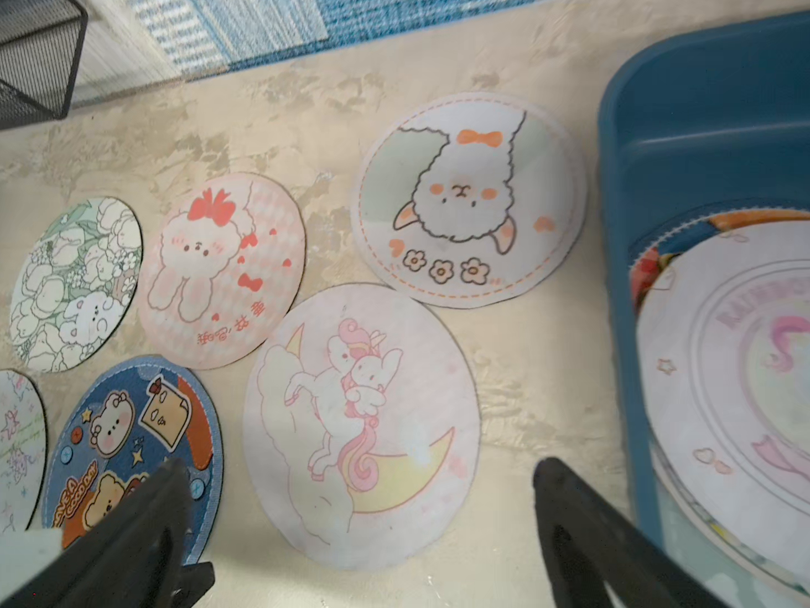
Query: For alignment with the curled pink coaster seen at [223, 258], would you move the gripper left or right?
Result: Looks like left.
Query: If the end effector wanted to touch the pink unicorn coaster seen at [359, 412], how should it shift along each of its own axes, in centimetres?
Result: Go 0.4 cm to the left, 12.0 cm down and 13.9 cm forward.
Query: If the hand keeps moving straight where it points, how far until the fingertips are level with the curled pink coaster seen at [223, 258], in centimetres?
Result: 25.6 cm along the approach axis.
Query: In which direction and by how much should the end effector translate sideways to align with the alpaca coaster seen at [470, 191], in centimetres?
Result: Maybe 8.4 cm to the right.
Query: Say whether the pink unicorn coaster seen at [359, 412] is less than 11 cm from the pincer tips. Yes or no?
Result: No.
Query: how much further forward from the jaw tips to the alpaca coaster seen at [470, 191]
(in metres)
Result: That'd be 0.233 m.
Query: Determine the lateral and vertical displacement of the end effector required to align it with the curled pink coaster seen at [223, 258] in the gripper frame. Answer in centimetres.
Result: The alignment correction needed for the curled pink coaster seen at [223, 258] in the tool frame is 13.4 cm to the left and 5.8 cm down.
